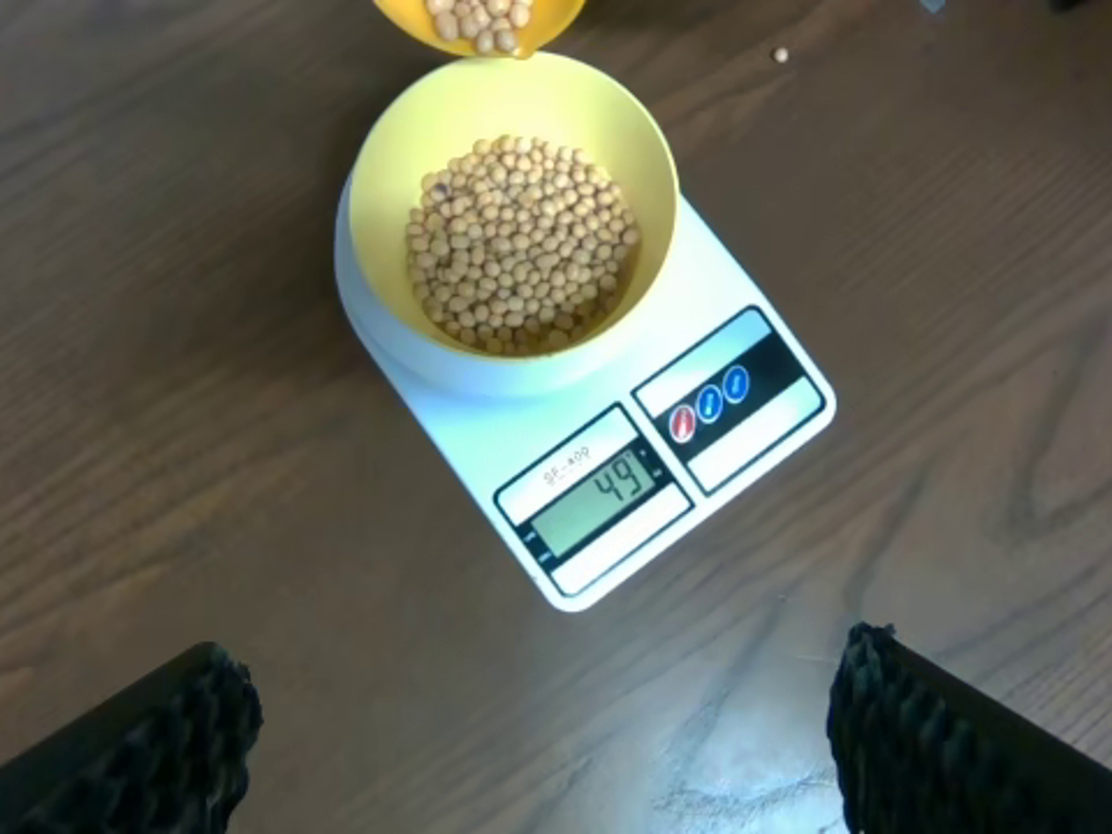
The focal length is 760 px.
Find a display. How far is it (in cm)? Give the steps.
Position in the image: (622, 483)
Endpoints: (543, 540), (643, 465)
Apparent size = sqrt((643 - 543)^2 + (540 - 465)^2) = 125 px
True size ≈ 5.2 cm
Depth = focal length * true size / apparent size = 760 * 5.2 / 125 = 31.6 cm
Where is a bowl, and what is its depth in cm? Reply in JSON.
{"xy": [545, 96], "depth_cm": 29.4}
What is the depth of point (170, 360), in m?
0.350
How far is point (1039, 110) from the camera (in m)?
0.359
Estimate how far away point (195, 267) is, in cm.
35.8
